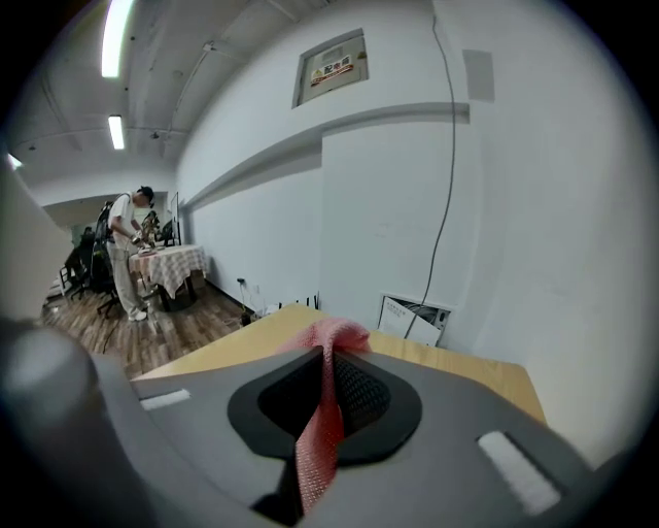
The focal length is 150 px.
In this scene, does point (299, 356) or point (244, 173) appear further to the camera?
point (244, 173)

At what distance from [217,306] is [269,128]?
1991 millimetres

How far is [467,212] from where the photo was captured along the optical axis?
0.41 metres

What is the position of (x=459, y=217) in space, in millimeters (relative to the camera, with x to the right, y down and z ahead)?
(456, -178, 435)

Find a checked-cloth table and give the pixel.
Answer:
(170, 271)

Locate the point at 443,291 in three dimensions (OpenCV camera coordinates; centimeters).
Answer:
(44.4, 9.0, 52.3)

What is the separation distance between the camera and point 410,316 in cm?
54.1

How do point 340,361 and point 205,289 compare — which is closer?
point 340,361

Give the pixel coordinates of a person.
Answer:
(129, 253)

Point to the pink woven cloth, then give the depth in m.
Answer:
(332, 335), 0.103 m

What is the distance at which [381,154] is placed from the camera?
0.54 meters

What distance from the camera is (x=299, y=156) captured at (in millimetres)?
886

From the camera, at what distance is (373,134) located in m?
0.54

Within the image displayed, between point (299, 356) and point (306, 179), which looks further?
point (306, 179)

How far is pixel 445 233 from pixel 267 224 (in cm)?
116.2

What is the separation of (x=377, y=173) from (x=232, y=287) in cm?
194.4

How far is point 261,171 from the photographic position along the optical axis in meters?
1.10

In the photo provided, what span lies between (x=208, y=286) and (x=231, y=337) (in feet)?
9.03

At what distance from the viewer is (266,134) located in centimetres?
80.2

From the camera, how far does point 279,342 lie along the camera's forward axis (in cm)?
29.0
